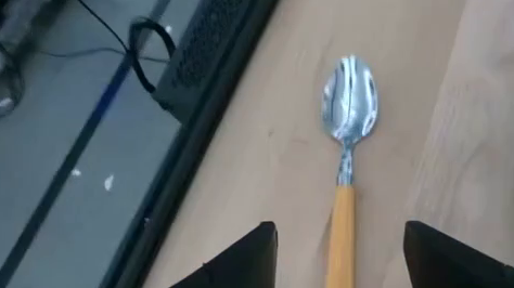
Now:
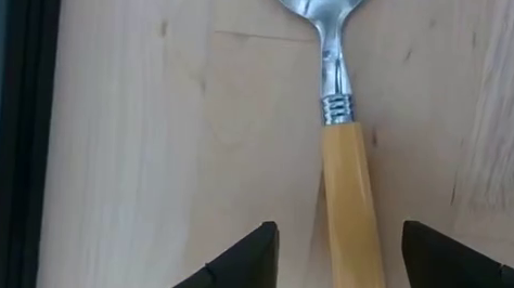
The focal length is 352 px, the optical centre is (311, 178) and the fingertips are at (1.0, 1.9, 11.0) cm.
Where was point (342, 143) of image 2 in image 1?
[344, 195]
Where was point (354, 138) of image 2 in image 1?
[349, 197]
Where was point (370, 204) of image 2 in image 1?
[352, 234]
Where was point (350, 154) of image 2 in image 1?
[347, 202]
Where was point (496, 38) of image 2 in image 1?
[422, 162]
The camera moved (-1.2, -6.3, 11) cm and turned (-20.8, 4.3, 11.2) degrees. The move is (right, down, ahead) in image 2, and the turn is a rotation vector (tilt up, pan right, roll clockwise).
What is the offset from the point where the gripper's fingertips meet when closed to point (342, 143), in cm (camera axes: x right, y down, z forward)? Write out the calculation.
Match in image 1: (344, 195)
Lens distortion: small
Corrected for the turn = (344, 195) rotated by (20.8, -4.3, -11.2) degrees = (308, 60)
Shift in y = 60 - 143 = -83 px
Pixels from centre = 60 - 178 = -118 px
Depth = (focal length × move down - pixels from centre × move ahead) / shift = (352 × (-6.3) - (-118) × 11) / (-83) = (-2217.6 - (-1298)) / (-83) = -919.6 / (-83) = 11.1 cm
Right of the camera = (x - centre x) × depth / focal length = (342 - 311) × 11.1 / 352 = 1.0 cm
Down from the camera = (y - centre y) × depth / focal length = (143 - 178) × 11.1 / 352 = -1.1 cm
From the fingertips = (right, down, depth) - fingertips = (1.0, -1.1, 11.1) - (1.0, 1.9, 11.0) = (0.0, -3.0, 0.1) cm
Between the fingers? no
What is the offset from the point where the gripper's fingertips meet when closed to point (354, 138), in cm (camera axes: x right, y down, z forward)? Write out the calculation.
Match in image 1: (349, 197)
Lens distortion: small
Corrected for the turn = (349, 197) rotated by (20.8, -4.3, -11.2) degrees = (314, 61)
Shift in y = 61 - 138 = -77 px
Pixels from centre = 61 - 178 = -117 px
Depth = (focal length × move down - pixels from centre × move ahead) / shift = (352 × (-6.3) - (-117) × 11) / (-77) = (-2217.6 - (-1287)) / (-77) = -930.6 / (-77) = 12.1 cm
Right of the camera = (x - centre x) × depth / focal length = (354 - 311) × 12.1 / 352 = 1.5 cm
Down from the camera = (y - centre y) × depth / focal length = (138 - 178) × 12.1 / 352 = -1.4 cm
From the fingertips = (right, down, depth) - fingertips = (1.5, -1.4, 12.1) - (1.0, 1.9, 11.0) = (0.5, -3.3, 1.1) cm
Between the fingers? no
